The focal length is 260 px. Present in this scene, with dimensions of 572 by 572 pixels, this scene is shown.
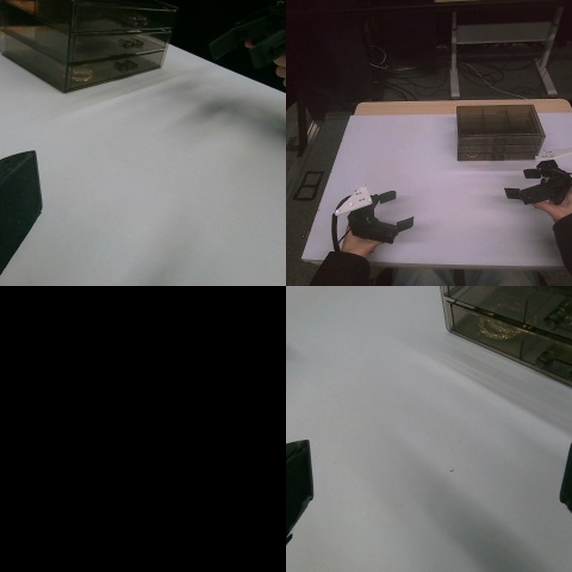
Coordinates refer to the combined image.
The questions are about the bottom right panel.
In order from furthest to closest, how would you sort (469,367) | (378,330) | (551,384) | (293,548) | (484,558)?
(378,330)
(469,367)
(551,384)
(293,548)
(484,558)

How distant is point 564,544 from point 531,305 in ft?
0.48

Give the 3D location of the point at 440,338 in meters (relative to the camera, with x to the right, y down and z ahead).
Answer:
(0.011, -0.089, 0.256)

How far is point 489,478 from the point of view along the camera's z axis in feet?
0.57

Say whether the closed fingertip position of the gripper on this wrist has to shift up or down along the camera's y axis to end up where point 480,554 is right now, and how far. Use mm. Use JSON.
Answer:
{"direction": "down", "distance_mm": 66}

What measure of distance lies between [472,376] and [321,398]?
0.15 meters

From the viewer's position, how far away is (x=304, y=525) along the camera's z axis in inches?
7.20

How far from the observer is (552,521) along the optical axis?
154 millimetres

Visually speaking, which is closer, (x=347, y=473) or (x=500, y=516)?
(x=500, y=516)

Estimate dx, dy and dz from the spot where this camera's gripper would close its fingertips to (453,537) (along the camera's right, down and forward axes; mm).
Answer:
(14, 60, 47)

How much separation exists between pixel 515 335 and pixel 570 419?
0.07m

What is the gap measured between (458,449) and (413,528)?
6.3cm

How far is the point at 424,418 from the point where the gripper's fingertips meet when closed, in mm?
99

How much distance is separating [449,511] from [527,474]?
0.06 metres

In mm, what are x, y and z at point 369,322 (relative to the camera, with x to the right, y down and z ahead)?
(-69, -125, 298)

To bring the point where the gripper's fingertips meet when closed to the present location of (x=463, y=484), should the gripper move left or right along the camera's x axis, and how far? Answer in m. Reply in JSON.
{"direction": "right", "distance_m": 0.022}

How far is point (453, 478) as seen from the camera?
179 mm

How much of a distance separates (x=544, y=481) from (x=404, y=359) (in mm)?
163

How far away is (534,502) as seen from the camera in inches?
6.35

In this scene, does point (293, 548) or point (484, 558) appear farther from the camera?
point (293, 548)

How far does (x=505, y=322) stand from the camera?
20.1 cm

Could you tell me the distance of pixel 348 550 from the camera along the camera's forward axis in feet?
0.55

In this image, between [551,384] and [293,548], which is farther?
[551,384]

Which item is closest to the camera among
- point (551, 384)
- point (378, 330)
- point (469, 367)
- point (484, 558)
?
point (484, 558)

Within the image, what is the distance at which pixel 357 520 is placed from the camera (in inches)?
6.98

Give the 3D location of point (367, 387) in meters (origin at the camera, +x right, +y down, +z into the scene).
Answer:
(-0.059, -0.039, 0.243)

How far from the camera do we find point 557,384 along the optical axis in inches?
7.94
